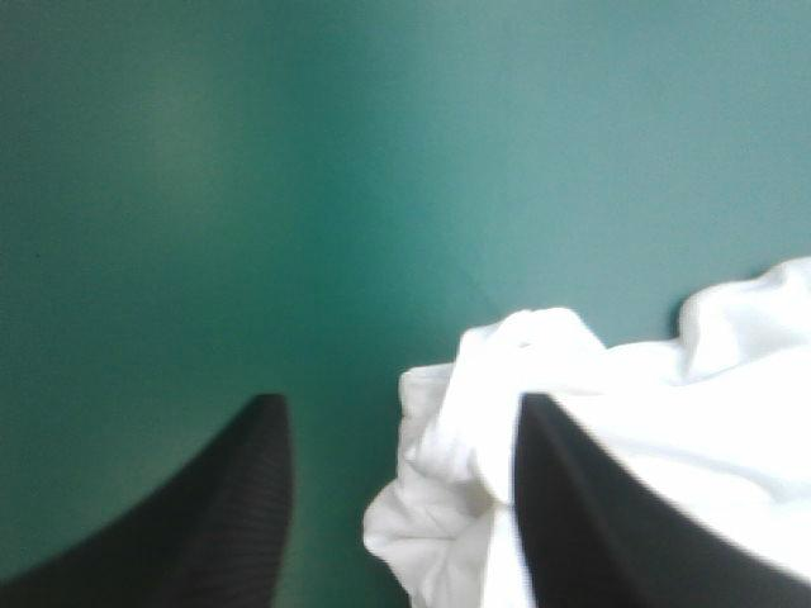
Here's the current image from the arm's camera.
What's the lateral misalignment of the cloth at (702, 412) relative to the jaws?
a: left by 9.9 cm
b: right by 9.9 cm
b
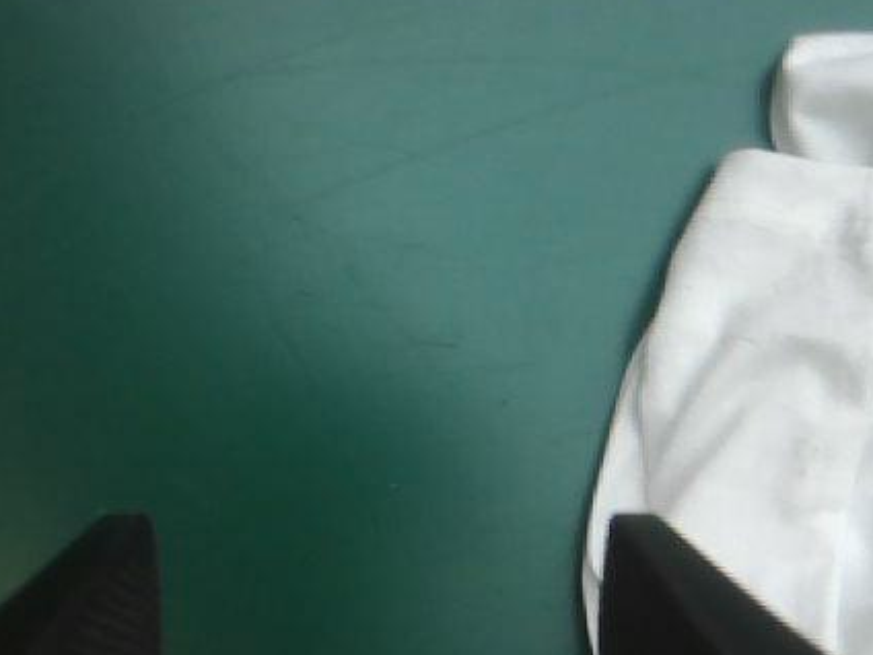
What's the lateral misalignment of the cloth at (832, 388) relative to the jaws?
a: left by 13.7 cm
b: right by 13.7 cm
b
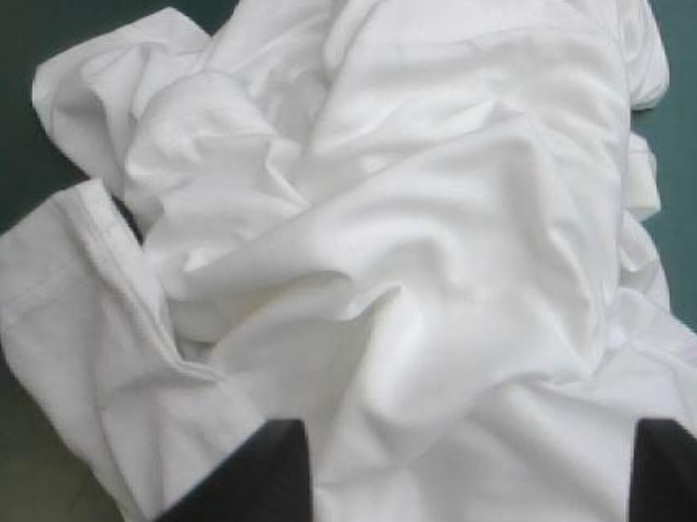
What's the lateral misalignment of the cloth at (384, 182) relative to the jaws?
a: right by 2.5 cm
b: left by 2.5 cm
b
